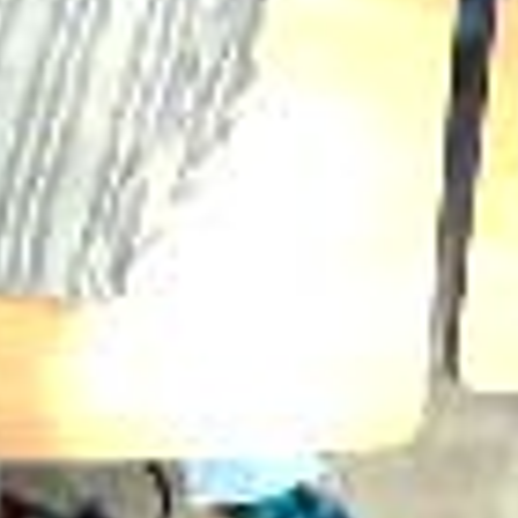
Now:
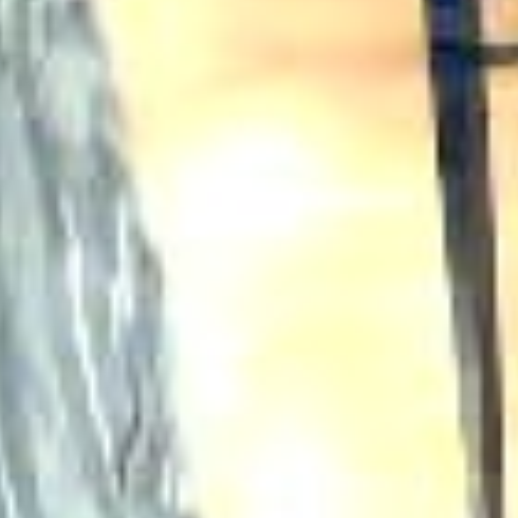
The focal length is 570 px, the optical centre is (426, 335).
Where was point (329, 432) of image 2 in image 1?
[345, 160]
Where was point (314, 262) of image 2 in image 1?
[359, 55]
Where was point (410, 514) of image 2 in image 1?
[389, 237]
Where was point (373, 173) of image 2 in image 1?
[408, 16]
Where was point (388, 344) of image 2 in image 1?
[397, 120]
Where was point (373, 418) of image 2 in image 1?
[377, 162]
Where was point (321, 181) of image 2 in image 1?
[374, 10]
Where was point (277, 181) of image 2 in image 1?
[346, 1]
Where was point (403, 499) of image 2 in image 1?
[386, 224]
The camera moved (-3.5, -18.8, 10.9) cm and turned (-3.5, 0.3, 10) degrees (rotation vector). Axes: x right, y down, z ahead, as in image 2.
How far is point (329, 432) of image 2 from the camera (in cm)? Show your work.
In image 1: (345, 160)
Lens distortion: too large to triangulate
Depth by eye ~ 28.4 cm
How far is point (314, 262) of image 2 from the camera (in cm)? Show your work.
In image 1: (359, 55)
Lens distortion: too large to triangulate
Depth by eye ~ 28.2 cm
